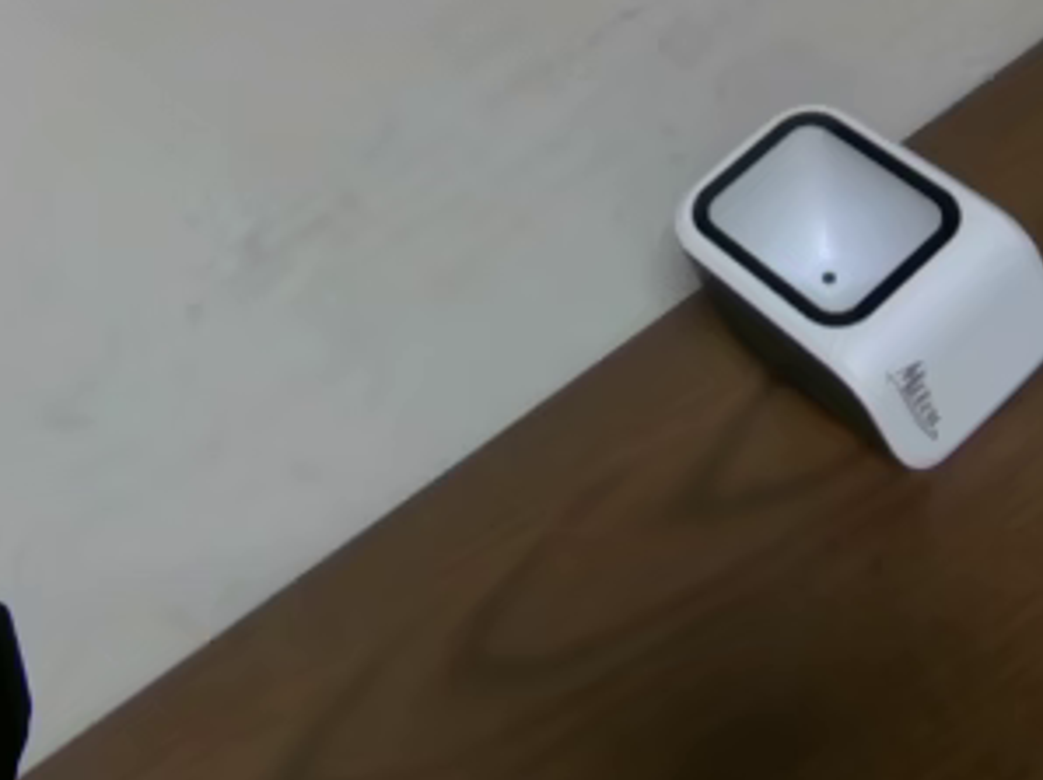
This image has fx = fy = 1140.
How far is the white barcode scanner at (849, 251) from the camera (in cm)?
42.8
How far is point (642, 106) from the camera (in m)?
0.49
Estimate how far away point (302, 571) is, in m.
0.52
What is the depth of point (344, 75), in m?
0.43
